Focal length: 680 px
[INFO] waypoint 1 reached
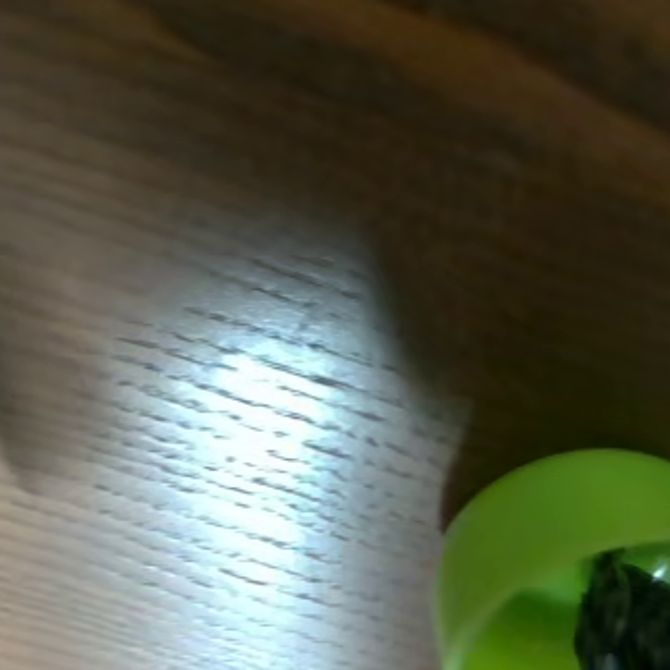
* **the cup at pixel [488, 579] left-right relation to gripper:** Right
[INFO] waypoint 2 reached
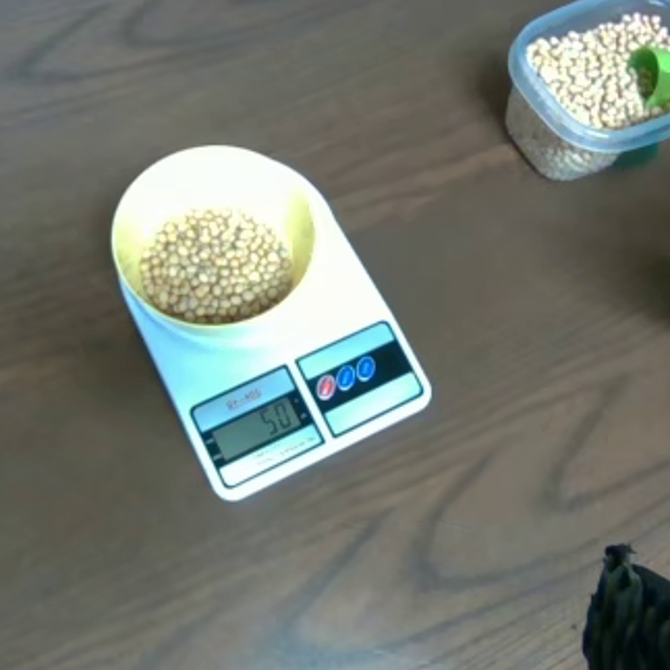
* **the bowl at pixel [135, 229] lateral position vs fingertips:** Left: 8.7 cm
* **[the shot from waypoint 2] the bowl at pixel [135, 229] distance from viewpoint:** 40.5 cm
